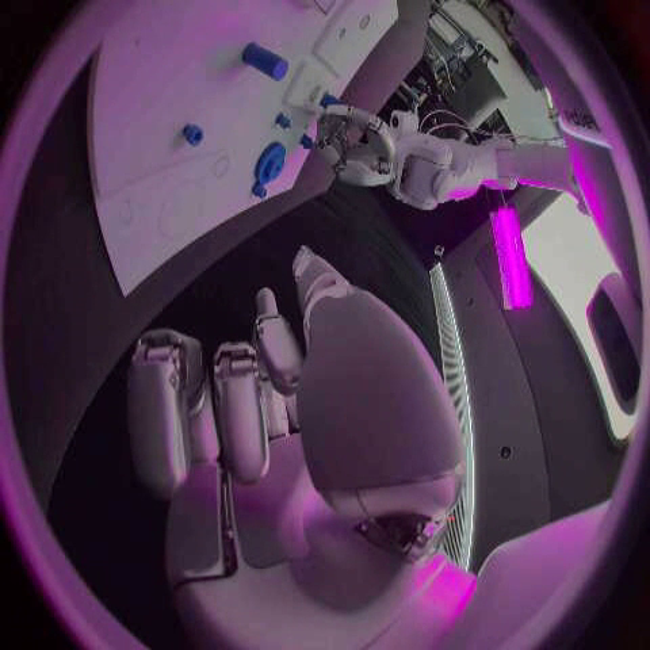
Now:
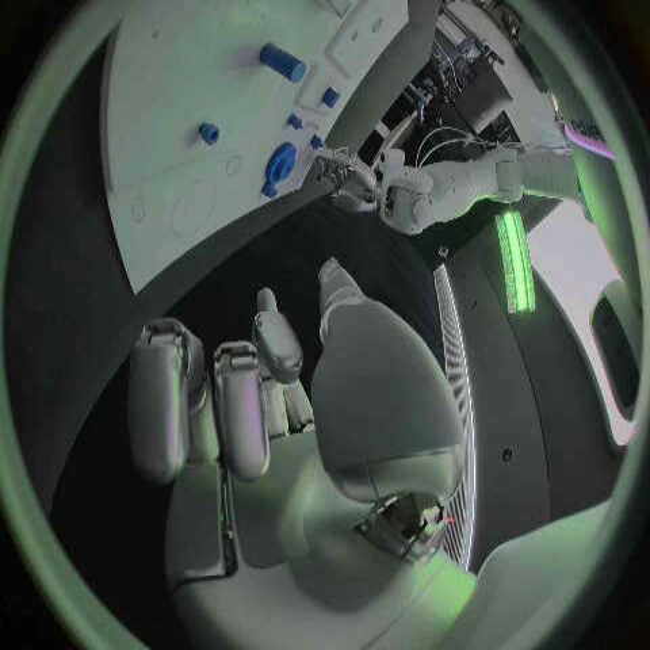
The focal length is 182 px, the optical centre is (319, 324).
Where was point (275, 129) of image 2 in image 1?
[263, 128]
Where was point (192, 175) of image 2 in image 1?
[179, 177]
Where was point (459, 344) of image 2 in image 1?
[456, 345]
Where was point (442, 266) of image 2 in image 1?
[438, 265]
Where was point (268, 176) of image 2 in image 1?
[258, 176]
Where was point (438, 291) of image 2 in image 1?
[434, 290]
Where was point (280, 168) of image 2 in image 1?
[270, 168]
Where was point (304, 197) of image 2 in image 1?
[296, 196]
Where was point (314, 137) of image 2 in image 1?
[304, 137]
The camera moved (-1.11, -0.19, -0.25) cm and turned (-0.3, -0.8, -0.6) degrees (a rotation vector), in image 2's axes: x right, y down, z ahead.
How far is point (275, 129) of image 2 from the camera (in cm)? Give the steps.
Same point in image 1: (263, 128)
Lens distortion: too large to triangulate
Depth by eye ≈ 18.3 cm
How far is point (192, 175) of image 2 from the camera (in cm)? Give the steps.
Same point in image 1: (179, 177)
Lens distortion: too large to triangulate
Depth by eye ≈ 12.9 cm
